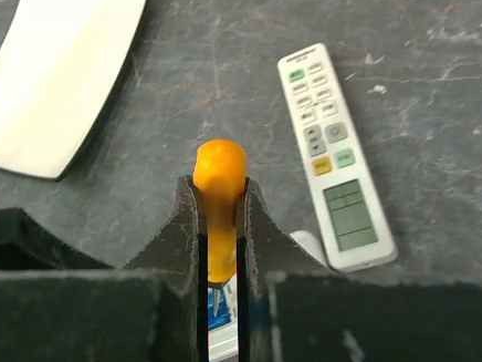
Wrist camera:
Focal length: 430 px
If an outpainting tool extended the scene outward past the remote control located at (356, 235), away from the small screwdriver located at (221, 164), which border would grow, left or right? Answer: Right
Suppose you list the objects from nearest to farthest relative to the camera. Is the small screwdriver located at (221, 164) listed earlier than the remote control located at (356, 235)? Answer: Yes
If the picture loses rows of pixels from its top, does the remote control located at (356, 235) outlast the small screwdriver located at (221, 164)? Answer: Yes
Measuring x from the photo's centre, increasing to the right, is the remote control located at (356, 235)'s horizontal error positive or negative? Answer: Positive
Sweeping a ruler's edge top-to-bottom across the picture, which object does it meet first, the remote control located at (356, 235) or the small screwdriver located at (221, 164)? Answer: The small screwdriver
